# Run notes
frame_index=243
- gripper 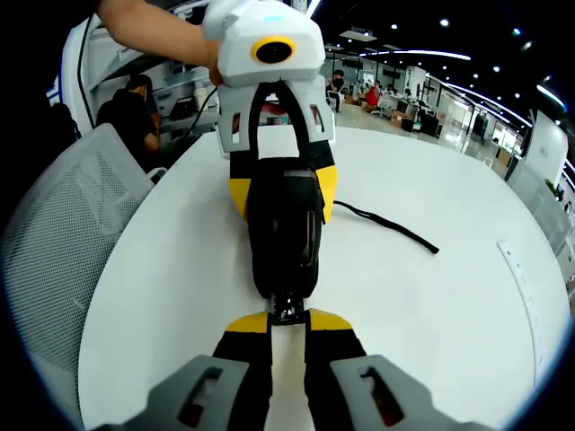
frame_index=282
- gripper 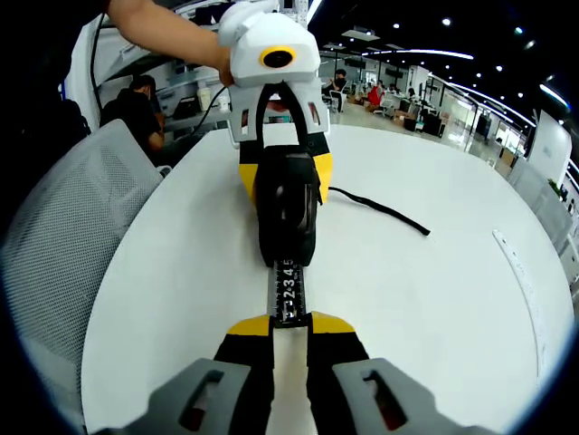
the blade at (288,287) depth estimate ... 0.134 meters
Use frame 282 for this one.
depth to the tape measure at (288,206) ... 0.129 meters
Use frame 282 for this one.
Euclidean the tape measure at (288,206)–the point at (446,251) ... 0.199 meters
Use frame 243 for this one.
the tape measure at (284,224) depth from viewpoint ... 0.104 meters
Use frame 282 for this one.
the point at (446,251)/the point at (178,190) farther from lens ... The point at (178,190)
